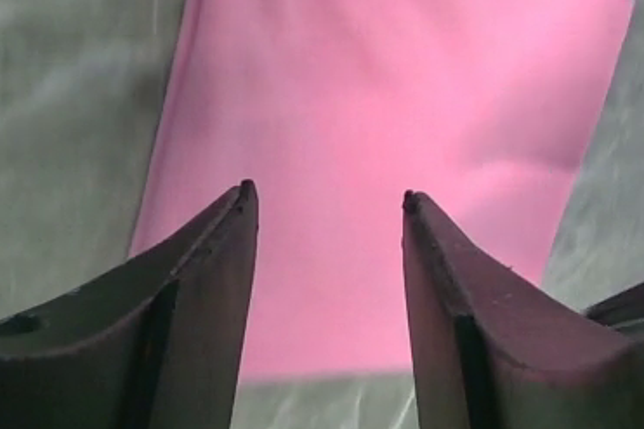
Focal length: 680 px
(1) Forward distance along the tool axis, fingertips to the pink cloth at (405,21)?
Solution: 0.125 m ahead.
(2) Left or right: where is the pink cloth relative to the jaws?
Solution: Looks like right.
